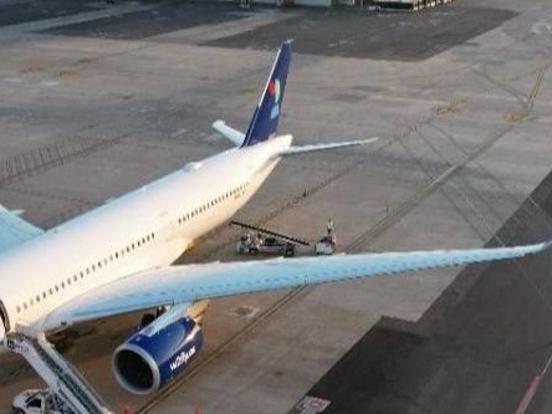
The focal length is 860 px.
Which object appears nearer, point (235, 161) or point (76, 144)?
point (235, 161)

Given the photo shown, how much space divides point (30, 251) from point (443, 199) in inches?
1191

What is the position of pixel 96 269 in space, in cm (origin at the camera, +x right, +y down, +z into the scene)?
(-724, 251, 3409)

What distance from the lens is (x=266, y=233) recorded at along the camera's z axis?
158 feet

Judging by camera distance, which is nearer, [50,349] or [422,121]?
[50,349]

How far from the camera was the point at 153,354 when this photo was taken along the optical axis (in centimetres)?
3085

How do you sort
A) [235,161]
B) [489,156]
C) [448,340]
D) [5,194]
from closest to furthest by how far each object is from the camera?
[448,340]
[235,161]
[5,194]
[489,156]

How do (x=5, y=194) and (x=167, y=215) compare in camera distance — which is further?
(x=5, y=194)

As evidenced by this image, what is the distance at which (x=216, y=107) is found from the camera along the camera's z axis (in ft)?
255

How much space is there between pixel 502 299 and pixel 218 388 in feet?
51.7

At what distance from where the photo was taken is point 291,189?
56421mm

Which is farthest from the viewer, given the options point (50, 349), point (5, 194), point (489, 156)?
point (489, 156)

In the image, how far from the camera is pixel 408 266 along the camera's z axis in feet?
109

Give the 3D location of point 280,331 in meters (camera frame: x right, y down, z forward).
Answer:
(0.17, 5.44, 37.74)

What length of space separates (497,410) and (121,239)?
16166 mm

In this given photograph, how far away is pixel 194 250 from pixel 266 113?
341 inches

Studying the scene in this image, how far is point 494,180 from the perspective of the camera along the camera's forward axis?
2342 inches

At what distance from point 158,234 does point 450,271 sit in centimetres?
1565

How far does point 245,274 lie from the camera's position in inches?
1336

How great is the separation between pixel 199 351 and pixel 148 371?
3696 millimetres

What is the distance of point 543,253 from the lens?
4678 centimetres

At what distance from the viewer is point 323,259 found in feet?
115

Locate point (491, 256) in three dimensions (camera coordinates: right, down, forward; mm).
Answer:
(7974, 1866, 33102)
